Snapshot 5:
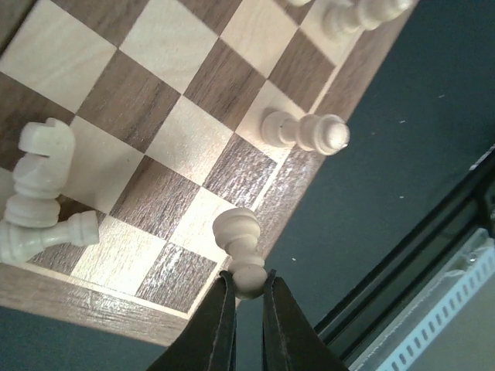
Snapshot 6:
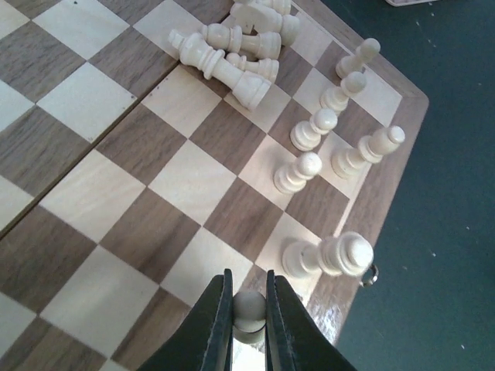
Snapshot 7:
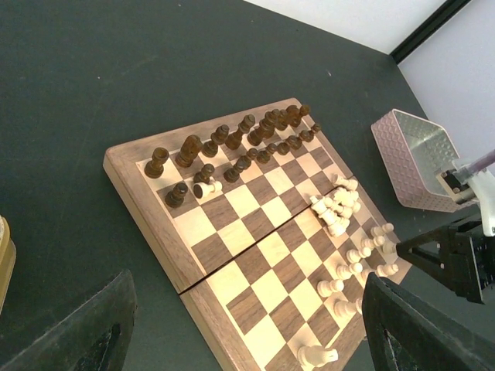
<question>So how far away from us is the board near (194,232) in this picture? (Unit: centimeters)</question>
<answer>27.4</answer>
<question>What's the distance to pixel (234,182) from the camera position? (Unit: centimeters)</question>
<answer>32.1</answer>
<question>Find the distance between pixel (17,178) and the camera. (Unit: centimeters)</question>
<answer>24.7</answer>
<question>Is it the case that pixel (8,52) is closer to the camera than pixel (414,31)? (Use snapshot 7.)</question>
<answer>Yes</answer>
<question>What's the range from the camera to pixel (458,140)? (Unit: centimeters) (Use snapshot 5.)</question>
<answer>26.1</answer>
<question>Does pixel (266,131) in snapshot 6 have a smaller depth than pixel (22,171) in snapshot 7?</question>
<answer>Yes</answer>
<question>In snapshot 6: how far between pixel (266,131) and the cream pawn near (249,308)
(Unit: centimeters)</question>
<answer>9.9</answer>
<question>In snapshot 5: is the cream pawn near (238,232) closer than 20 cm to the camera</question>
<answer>Yes</answer>
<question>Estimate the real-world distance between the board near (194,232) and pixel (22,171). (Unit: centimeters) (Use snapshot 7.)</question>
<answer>15.2</answer>
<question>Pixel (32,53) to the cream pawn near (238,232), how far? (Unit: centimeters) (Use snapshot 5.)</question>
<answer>9.7</answer>
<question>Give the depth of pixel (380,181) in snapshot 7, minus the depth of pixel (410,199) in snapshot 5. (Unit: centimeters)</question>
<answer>25.3</answer>
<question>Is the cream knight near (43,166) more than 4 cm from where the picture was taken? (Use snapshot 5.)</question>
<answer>Yes</answer>
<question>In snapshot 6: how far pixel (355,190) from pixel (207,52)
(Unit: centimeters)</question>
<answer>10.9</answer>
